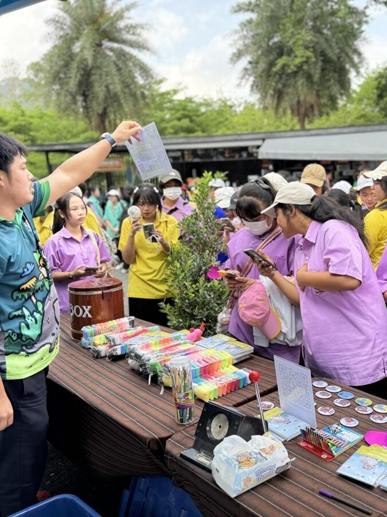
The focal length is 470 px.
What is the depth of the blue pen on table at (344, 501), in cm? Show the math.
Edges: (318, 491), (372, 514)
Physical span: about 17.1 cm
Span in the image = sqrt((372 - 318)^2 + (514 - 491)^2) = 59 px
Depth = focal length * physical span / span in the image = 470 * 17.1 / 59 = 136.2 cm
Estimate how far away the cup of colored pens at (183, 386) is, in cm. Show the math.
Edges: (178, 356), (187, 424)
Physical span: about 26.8 cm
Span in the image = sqrt((187 - 178)^2 + (424 - 356)^2) = 69 px
Depth = focal length * physical span / span in the image = 470 * 26.8 / 69 = 182.6 cm
